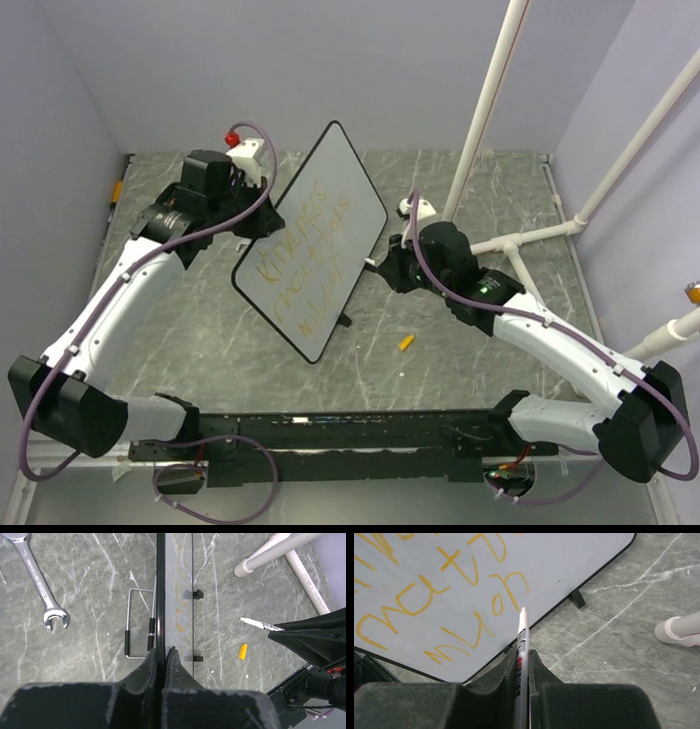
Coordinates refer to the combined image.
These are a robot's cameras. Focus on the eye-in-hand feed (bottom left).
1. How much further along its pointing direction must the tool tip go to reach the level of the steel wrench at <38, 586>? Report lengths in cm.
19.3
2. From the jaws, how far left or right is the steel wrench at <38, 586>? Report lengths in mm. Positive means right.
-251
